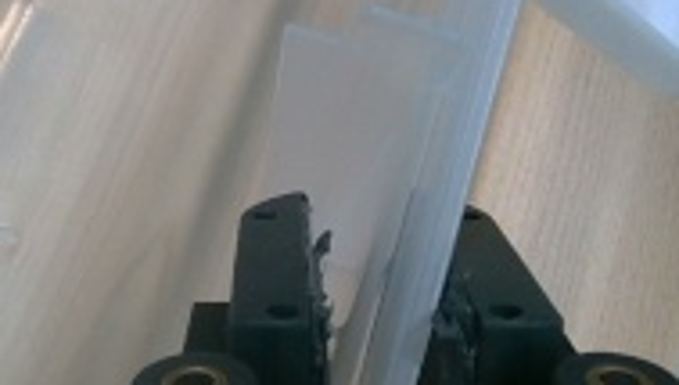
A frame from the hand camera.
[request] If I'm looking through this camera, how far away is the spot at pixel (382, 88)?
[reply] 8.1 centimeters
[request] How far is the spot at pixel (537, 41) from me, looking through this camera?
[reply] 20.6 centimeters
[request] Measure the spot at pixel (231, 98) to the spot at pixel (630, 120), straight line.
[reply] 10.0 centimeters
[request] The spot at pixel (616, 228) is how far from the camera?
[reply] 19.2 centimeters
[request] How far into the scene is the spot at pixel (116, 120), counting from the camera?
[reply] 18.2 centimeters
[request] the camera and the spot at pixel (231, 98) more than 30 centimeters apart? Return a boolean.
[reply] false
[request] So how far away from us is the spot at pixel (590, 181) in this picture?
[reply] 19.5 centimeters
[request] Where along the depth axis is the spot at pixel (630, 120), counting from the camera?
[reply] 20.2 centimeters
